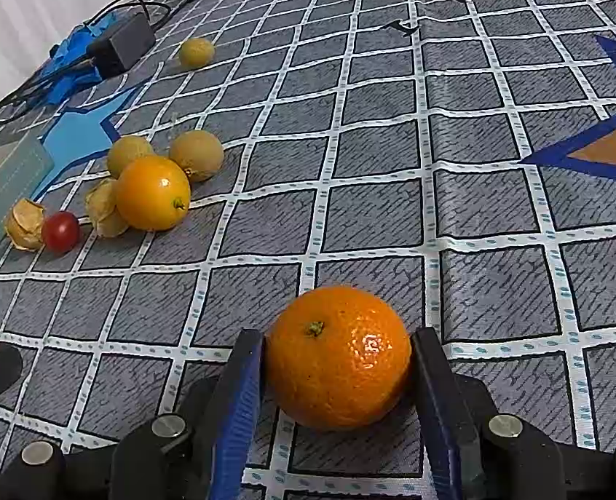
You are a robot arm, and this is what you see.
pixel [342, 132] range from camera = 209 millimetres
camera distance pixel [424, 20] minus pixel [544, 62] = 60 millimetres
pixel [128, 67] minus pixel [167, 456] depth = 318 millimetres
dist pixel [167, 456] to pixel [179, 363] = 83 millimetres
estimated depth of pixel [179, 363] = 152 millimetres
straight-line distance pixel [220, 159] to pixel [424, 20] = 167 millimetres
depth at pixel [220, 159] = 214 millimetres
